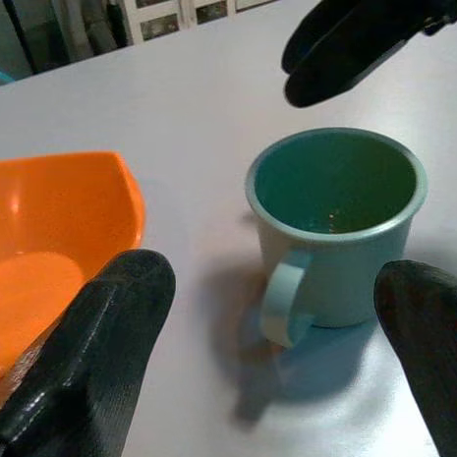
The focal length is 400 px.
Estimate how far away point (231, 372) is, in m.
0.200
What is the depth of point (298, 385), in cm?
19.3
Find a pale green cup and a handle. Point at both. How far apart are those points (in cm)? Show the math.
Pale green cup: pixel (336, 194), depth ≈ 23.4 cm
Handle: pixel (284, 326), depth ≈ 17.9 cm
Offset in the image plane ≈ 7.5 cm
Depth offset = 23.4 - 17.9 = 5.5 cm
Total distance = sqrt(offset in the image plane^2 + depth offset^2) = sqrt(7.5^2 + 5.5^2) = 9.3 cm
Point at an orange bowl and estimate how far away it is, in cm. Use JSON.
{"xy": [20, 231], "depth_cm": 27.5}
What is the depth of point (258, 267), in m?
0.253
